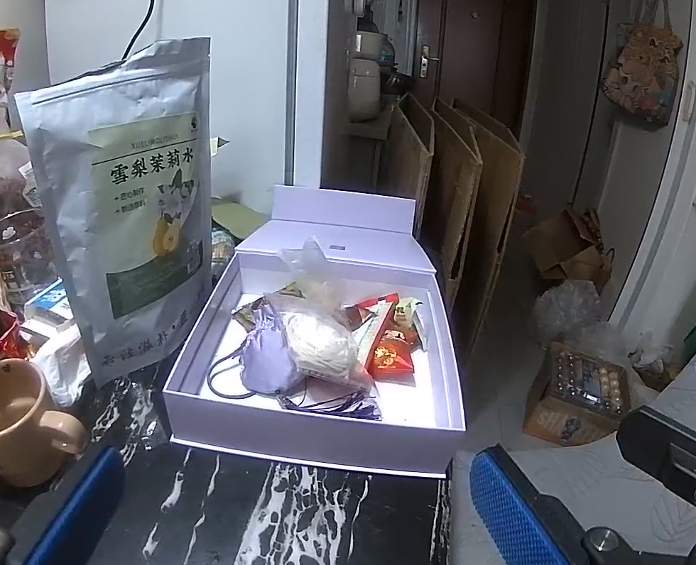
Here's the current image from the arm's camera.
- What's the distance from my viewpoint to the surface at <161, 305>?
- 37.5 centimeters.
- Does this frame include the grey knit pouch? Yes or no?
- No.
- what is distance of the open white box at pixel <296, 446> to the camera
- 30.4 centimeters.
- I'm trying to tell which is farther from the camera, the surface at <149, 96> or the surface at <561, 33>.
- The surface at <561, 33>.
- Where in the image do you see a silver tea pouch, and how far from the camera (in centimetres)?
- <126, 212>, 31.3 centimeters
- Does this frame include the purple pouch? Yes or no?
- Yes.
